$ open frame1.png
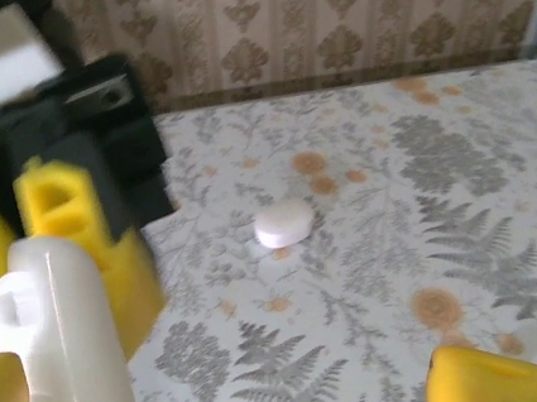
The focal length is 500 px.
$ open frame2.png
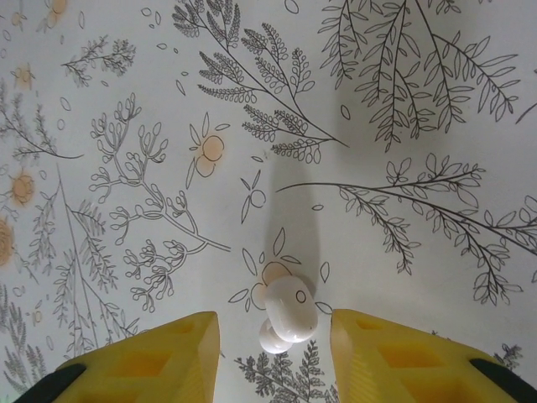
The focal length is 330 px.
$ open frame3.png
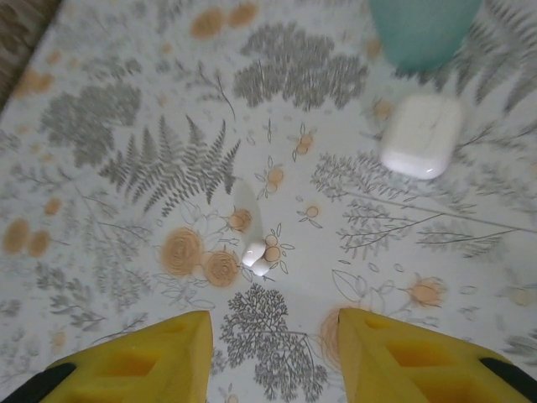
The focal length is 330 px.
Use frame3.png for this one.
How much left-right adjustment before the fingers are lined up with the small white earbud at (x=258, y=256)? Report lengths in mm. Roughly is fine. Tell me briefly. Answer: 9mm to the left.
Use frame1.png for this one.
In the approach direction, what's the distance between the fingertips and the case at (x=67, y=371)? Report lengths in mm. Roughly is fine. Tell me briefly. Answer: 5mm or so.
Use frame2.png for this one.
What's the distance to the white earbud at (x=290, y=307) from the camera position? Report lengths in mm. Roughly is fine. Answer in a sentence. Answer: It's roughly 115mm from the lens.
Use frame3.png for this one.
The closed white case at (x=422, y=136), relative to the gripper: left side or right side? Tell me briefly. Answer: Right, I think.
